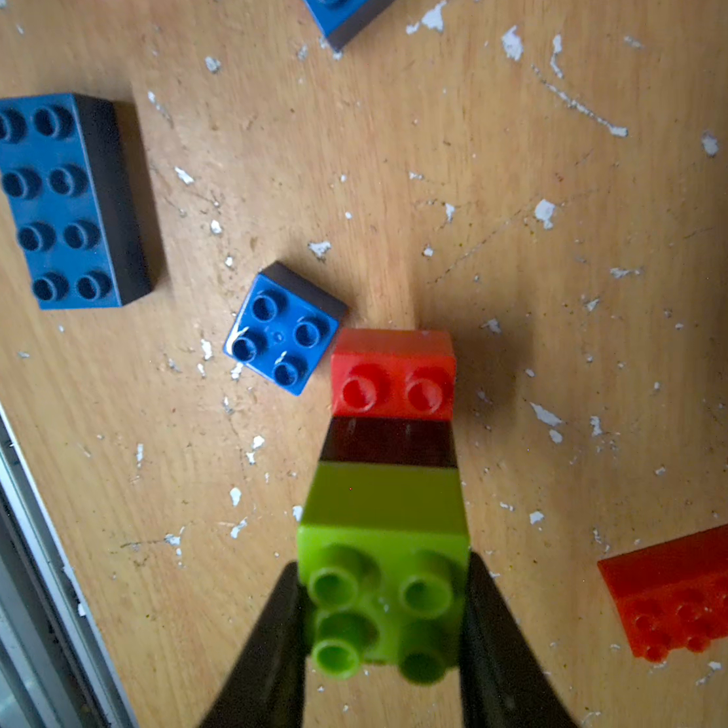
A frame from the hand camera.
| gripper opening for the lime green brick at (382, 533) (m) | 0.030 |
